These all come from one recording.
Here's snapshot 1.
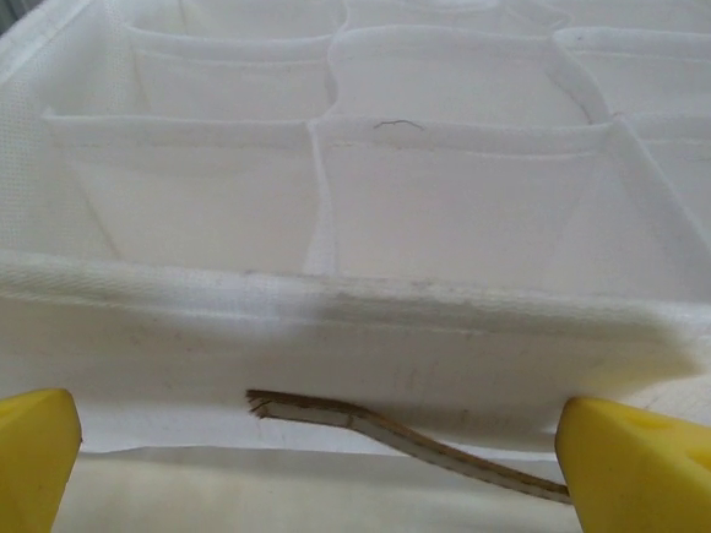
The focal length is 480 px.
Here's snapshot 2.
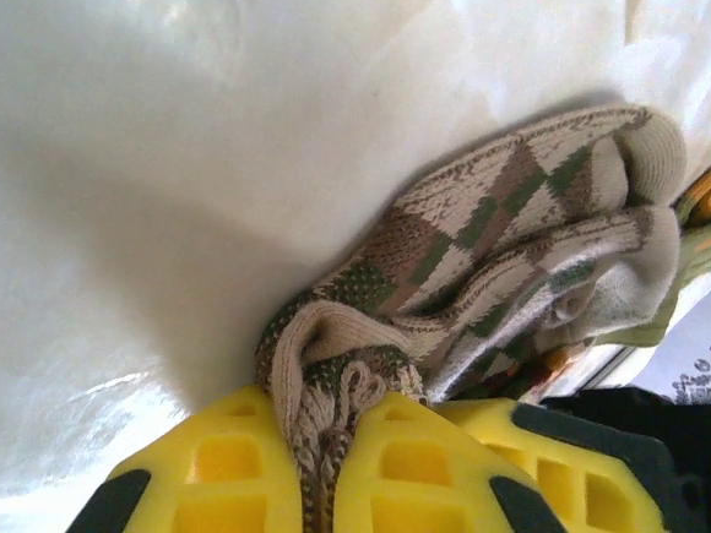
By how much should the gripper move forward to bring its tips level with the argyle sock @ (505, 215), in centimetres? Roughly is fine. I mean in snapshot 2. Looking down the gripper's axis, the fingertips are behind the argyle sock @ (505, 215) by 3 centimeters.
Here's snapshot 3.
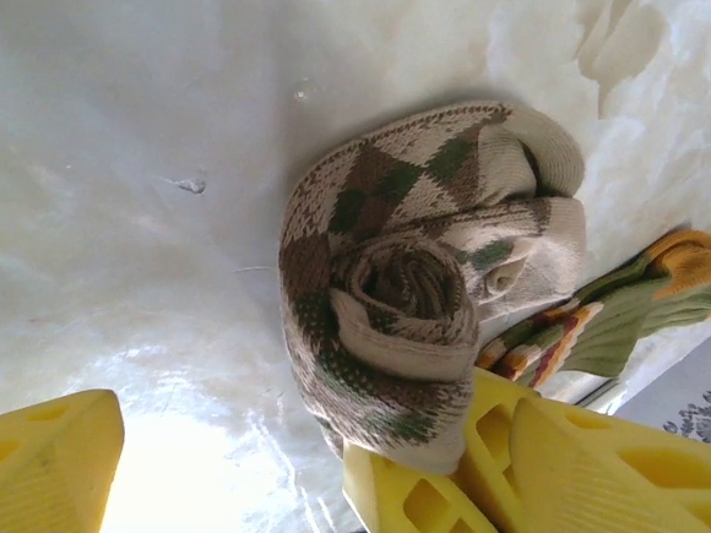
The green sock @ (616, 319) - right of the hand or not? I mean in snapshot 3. Yes.
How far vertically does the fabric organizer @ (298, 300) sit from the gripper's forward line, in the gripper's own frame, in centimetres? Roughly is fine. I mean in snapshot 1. To line the gripper up with the fabric organizer @ (298, 300) in its own frame, it must move 3 centimeters up.
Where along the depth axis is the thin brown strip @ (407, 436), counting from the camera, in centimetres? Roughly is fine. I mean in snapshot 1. The camera sees the thin brown strip @ (407, 436) at a depth of 10 centimeters.
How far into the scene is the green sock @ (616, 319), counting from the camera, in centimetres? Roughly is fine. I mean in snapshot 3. Seen from the camera, the green sock @ (616, 319) lies at a depth of 28 centimeters.
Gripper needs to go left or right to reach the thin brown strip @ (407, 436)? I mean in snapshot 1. Horizontally, the thin brown strip @ (407, 436) is offset from the gripper to the right.
